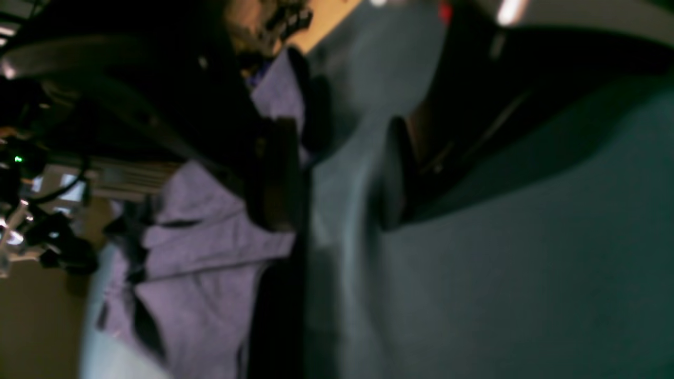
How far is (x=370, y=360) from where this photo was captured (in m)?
0.102

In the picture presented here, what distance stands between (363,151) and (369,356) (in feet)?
0.279

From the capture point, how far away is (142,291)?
34.5cm

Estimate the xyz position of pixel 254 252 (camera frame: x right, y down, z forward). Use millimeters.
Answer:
(-55, 44, 182)

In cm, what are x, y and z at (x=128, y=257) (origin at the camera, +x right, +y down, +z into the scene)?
(-32.0, 10.7, 43.7)

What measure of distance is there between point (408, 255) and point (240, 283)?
131mm

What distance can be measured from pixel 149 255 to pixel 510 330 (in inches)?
17.04

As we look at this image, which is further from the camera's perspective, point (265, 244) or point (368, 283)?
point (265, 244)

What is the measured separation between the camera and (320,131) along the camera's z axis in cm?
16.4

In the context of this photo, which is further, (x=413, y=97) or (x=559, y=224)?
(x=413, y=97)

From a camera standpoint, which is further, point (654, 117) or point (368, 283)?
point (368, 283)

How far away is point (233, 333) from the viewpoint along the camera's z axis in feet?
0.576

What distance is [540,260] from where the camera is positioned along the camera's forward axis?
0.241ft

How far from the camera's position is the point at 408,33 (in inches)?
5.15

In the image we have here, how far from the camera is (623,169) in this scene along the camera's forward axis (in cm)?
6.6

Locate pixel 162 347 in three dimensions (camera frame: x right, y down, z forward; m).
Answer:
(-0.160, 0.146, 0.262)

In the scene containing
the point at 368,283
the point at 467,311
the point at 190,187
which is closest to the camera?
the point at 467,311

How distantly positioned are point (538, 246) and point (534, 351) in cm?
2.6

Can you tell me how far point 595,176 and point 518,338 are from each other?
0.147 ft

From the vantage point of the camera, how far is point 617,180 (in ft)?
0.217

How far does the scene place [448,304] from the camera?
0.285 ft

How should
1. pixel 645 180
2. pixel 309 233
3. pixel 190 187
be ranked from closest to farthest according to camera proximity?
pixel 645 180 < pixel 309 233 < pixel 190 187

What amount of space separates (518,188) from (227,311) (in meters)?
0.185
